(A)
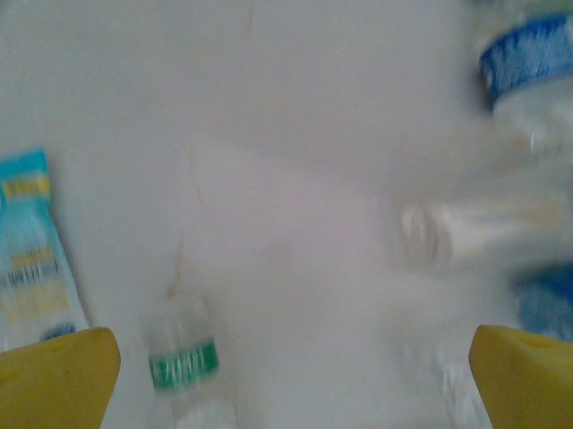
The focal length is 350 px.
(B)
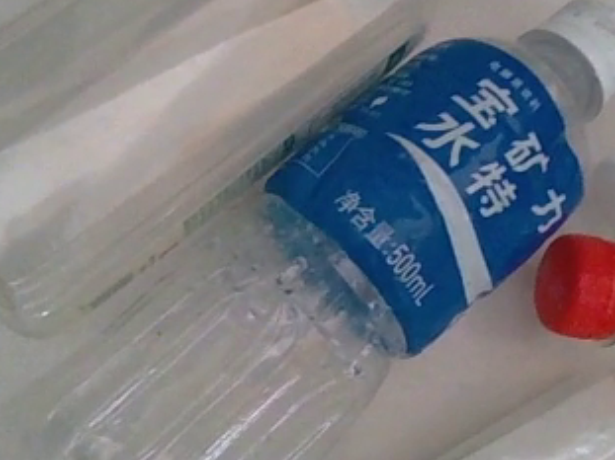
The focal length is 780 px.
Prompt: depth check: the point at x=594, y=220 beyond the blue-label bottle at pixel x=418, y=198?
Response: yep

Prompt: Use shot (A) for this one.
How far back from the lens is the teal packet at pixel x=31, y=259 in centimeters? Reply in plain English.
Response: Seen from the camera, the teal packet at pixel x=31, y=259 lies at a depth of 24 cm.

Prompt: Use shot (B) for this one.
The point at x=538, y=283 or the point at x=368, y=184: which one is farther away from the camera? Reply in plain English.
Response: Of the two, the point at x=538, y=283 and the point at x=368, y=184, the farther is the point at x=538, y=283.

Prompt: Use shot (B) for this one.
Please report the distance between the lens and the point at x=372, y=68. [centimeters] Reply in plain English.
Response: The range from the camera to the point at x=372, y=68 is 20 cm.

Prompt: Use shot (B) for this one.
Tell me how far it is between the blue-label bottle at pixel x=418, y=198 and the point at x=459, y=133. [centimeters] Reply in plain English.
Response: The estimated distance from the point at x=459, y=133 to the blue-label bottle at pixel x=418, y=198 is 2 cm.

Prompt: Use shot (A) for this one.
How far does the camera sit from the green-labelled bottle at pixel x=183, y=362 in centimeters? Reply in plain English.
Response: The range from the camera to the green-labelled bottle at pixel x=183, y=362 is 20 cm.

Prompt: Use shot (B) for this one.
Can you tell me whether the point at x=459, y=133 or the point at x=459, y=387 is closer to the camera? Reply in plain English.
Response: In the comparison between the point at x=459, y=133 and the point at x=459, y=387, the closer to the camera is the point at x=459, y=133.

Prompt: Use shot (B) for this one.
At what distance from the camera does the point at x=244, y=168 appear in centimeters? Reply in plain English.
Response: The point at x=244, y=168 is at a depth of 19 cm.

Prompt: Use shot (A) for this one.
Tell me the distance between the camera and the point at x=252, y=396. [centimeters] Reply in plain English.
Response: The point at x=252, y=396 lies at roughly 24 cm from the camera.

